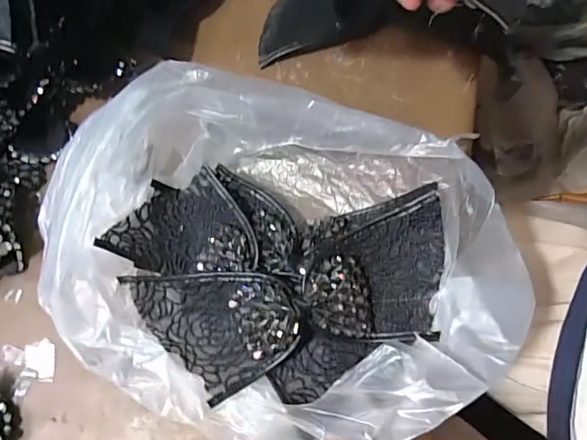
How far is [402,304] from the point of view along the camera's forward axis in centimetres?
31.7

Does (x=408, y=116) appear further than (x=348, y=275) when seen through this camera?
Yes

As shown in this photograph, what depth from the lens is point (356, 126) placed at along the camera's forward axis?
329 mm

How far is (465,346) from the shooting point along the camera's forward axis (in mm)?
277

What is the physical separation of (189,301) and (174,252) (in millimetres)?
45

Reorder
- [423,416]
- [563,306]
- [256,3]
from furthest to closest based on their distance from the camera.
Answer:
[256,3] > [563,306] > [423,416]

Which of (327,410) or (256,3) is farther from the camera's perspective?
(256,3)

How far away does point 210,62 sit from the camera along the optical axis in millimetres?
439

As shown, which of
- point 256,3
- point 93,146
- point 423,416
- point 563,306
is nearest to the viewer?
point 423,416

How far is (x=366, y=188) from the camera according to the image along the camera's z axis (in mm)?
361

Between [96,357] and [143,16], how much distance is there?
290 mm

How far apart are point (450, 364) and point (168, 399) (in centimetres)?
17.6

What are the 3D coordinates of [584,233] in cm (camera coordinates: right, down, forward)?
(25.4, 1.3, 42.6)

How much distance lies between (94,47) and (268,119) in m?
0.192

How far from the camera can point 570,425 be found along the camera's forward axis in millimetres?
344

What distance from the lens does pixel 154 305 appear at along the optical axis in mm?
324

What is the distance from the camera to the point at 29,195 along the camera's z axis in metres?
0.399

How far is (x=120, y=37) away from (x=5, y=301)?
0.241 m

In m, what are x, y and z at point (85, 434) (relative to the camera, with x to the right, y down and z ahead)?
(-0.151, 0.156, 0.332)

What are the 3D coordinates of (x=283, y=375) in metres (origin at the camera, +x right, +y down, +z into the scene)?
(-0.007, 0.108, 0.324)

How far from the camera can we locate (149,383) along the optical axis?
0.300 metres

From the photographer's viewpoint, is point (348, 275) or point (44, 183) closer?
point (348, 275)

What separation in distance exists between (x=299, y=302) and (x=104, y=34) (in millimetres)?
286
